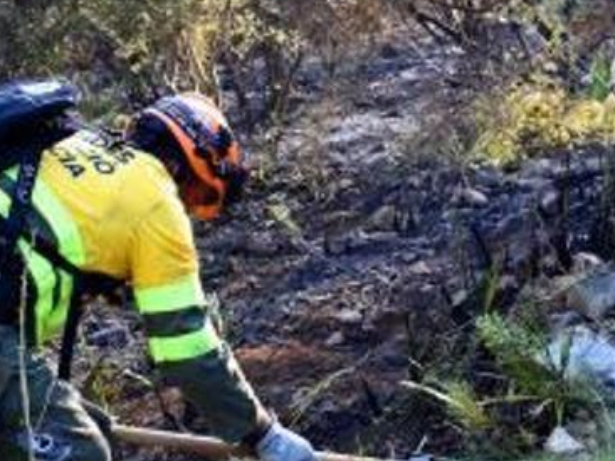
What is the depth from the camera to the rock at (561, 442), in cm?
581.2
